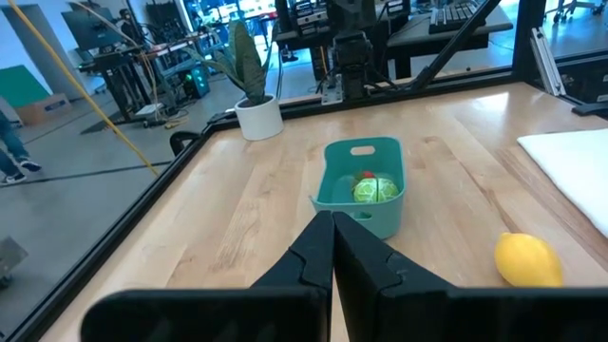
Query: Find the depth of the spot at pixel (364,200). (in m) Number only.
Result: 0.351
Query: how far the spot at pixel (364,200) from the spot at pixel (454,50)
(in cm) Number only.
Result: 49.4
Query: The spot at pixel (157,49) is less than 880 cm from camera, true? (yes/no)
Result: Yes
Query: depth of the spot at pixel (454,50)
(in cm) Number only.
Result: 65.6
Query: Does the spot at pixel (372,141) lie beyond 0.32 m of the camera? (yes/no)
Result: Yes
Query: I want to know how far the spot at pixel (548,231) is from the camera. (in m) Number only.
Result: 0.302
